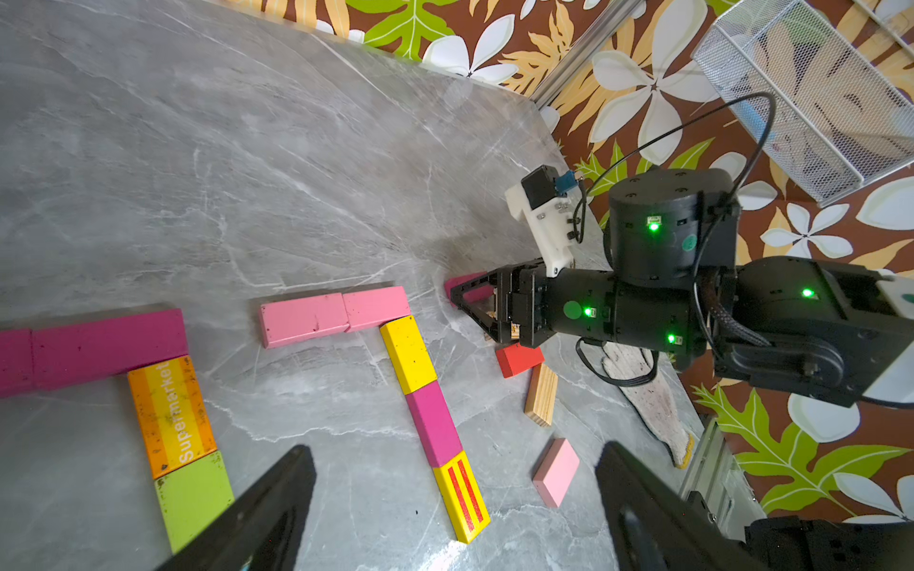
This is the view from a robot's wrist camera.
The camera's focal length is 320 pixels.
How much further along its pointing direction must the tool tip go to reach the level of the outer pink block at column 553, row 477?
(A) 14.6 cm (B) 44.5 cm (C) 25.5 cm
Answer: A
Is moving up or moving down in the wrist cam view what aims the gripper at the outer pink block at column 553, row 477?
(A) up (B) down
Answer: B
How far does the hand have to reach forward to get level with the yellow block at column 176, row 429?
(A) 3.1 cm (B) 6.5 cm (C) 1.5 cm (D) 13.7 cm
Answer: B
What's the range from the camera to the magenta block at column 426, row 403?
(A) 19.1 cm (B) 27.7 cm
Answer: B
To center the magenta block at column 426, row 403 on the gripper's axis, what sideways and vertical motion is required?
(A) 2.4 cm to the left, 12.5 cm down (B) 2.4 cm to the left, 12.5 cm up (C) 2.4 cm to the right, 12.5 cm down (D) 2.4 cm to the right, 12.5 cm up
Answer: A
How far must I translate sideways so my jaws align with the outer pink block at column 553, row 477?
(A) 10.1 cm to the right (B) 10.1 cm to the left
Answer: A
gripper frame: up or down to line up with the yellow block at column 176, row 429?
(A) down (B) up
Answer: A
